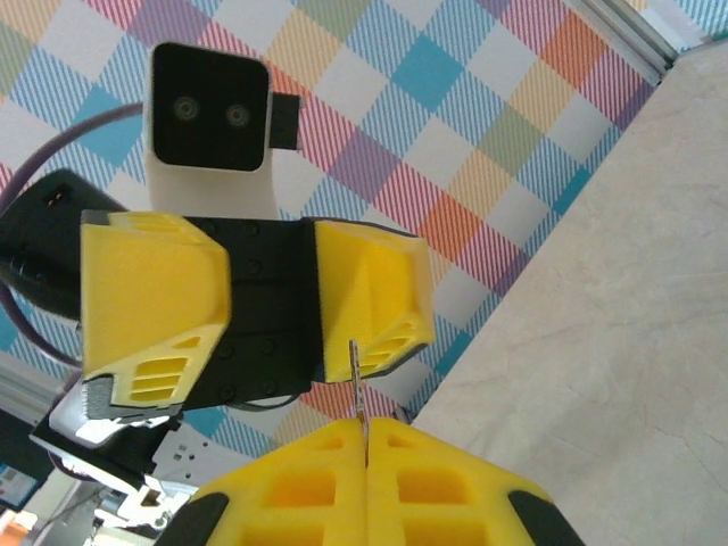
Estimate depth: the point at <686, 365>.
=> Roughly 38.6 centimetres.
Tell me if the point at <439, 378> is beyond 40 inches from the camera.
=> No.
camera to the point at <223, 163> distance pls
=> 17.2 centimetres.
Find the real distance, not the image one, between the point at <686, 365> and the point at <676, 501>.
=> Estimated: 11.5 centimetres.
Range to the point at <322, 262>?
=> 16.0 centimetres or so.
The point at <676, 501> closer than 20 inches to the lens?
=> Yes.
